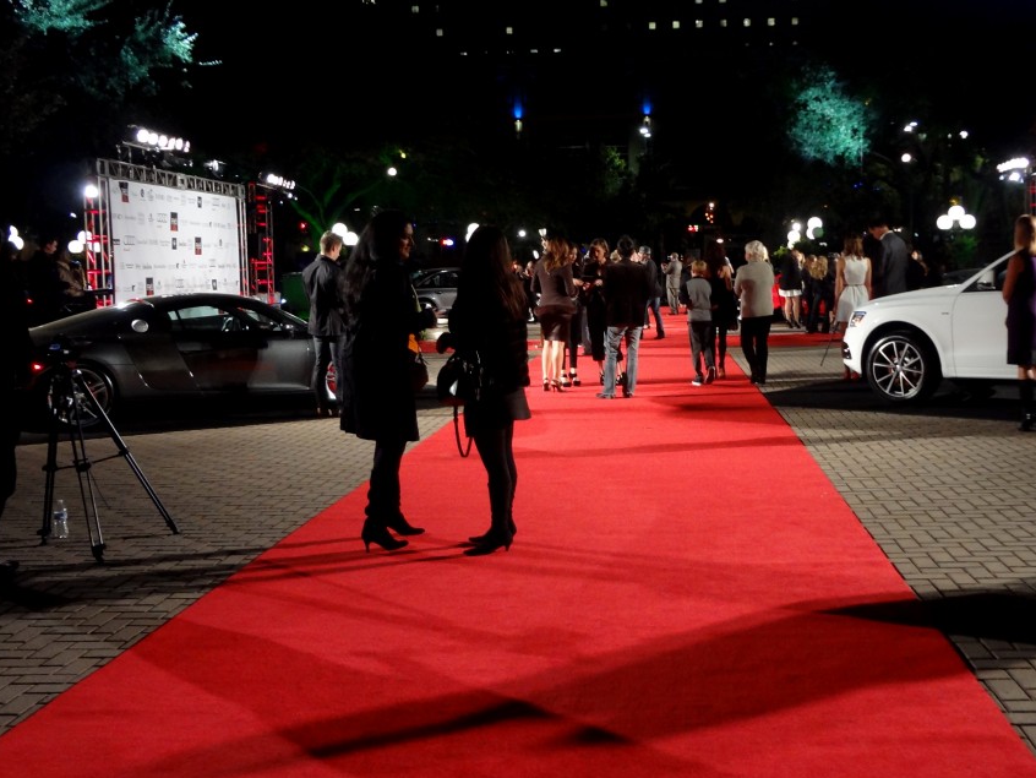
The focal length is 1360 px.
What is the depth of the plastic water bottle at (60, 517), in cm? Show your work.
Edge pixels: (61, 499), (60, 540)
Physical span ≈ 25.4 cm
Apparent span = sqrt((61 - 60)^2 + (540 - 499)^2) = 41 px
Depth = focal length * physical span / apparent span = 1360 * 25.4 / 41 = 842.5 cm
